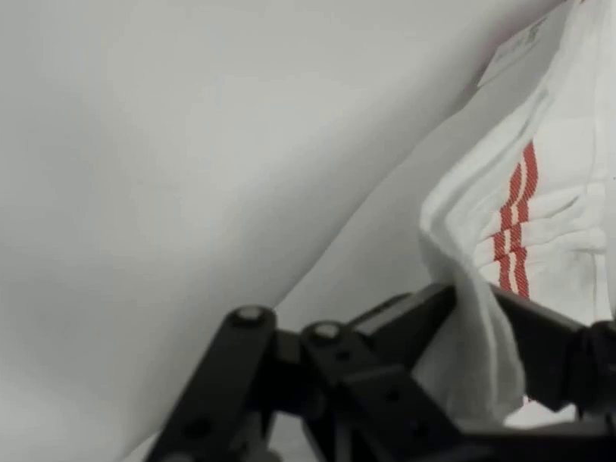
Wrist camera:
How long would a straight line from pixel (383, 397) to pixel (20, 87) be (cm)? 18.3
How long would a straight line from pixel (173, 84) to pixel (428, 10) be (cm)? 13.7
How long would a straight line from pixel (20, 241) to pixel (137, 135) be (cm)? 6.0
camera to pixel (20, 241) distance pls
I need it in cm. 22.1
